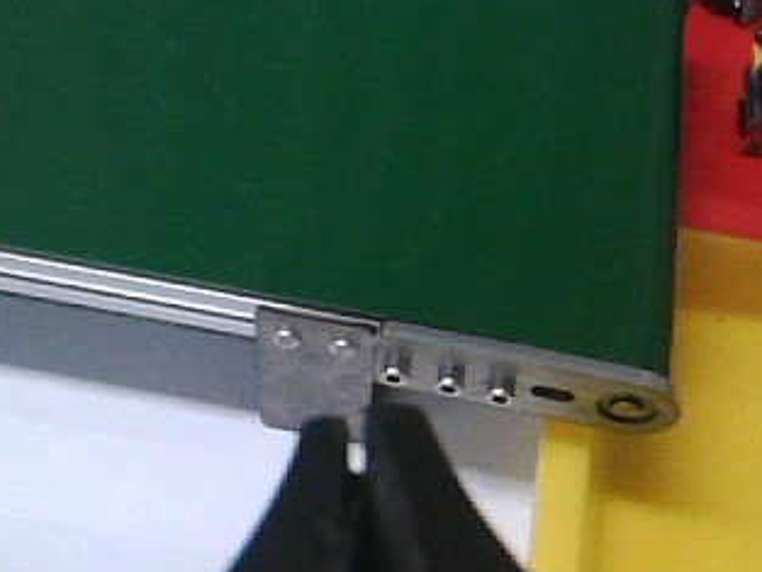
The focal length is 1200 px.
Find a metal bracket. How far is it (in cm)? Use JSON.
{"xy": [329, 366], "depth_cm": 33.5}
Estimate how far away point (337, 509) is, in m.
0.093
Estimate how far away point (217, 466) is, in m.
0.368
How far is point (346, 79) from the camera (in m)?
0.368
